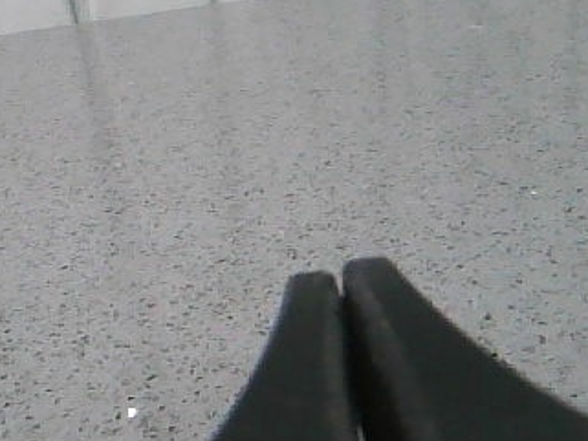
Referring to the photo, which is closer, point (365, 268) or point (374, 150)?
point (365, 268)

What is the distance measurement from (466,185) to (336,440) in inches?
14.27

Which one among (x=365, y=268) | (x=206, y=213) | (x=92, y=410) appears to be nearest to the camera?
(x=365, y=268)

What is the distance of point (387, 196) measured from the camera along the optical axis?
0.426 m

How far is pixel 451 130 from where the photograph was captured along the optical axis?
1.570 ft

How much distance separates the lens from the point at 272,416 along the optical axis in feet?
0.260

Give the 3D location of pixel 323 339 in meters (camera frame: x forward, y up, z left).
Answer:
(0.093, -0.012, -0.003)

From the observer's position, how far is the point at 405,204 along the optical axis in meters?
0.417

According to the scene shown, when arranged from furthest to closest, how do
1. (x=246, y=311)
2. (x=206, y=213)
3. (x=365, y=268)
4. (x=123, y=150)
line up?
1. (x=123, y=150)
2. (x=206, y=213)
3. (x=246, y=311)
4. (x=365, y=268)

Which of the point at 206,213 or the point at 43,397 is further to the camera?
the point at 206,213

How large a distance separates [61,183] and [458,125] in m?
0.214

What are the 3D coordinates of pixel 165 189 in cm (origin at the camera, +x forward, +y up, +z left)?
(45.3, 1.6, 6.5)

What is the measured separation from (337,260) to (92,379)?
0.113 m

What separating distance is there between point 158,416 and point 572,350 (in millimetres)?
141

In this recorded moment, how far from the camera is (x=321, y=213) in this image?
1.371 ft

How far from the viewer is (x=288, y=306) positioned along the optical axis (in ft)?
0.324

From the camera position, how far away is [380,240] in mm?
390

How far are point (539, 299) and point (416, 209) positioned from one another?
0.086 meters

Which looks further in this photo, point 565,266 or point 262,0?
point 262,0

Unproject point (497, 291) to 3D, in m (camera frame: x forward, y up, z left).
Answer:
(0.348, -0.027, -0.077)

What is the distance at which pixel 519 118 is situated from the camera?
18.97 inches

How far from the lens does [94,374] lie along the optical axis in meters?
0.329

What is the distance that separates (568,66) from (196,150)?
8.93 inches
